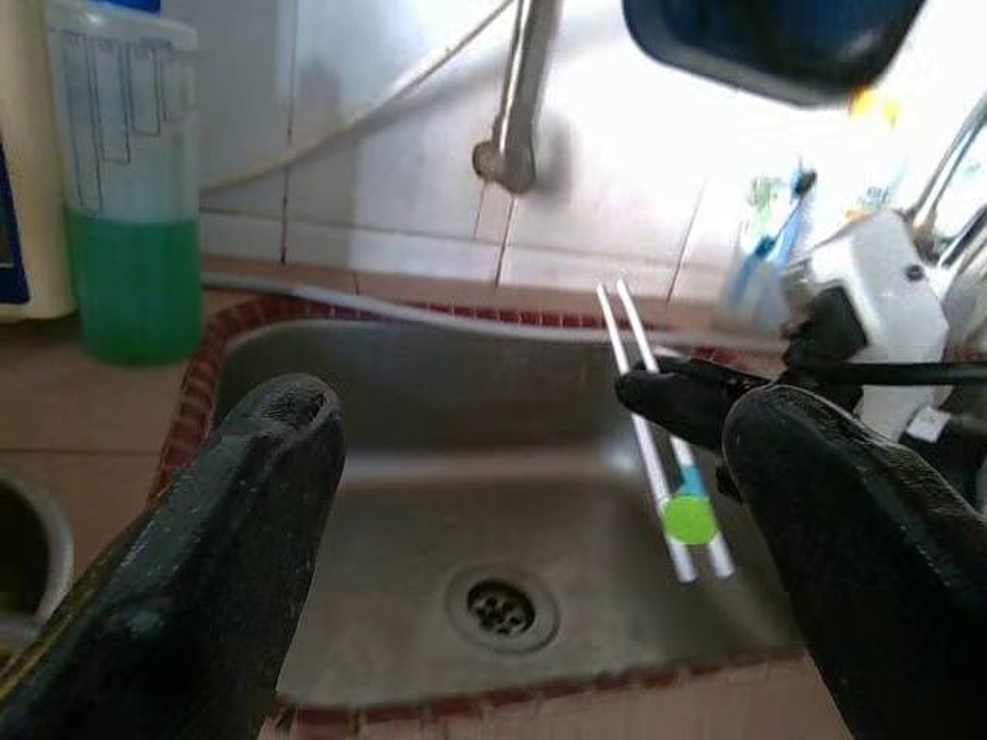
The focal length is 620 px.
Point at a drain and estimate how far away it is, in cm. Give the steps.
Pixel: (498, 606)
Endpoints: (446, 608), (555, 608)
Size in the image = 555 - 446 = 109 px
Real size: about 8.2 cm
Depth = focal length * real size / size in the image = 620 * 8.2 / 109 = 46.6 cm
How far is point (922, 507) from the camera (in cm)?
6.6
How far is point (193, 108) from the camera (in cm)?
30.1
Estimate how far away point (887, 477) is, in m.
0.070
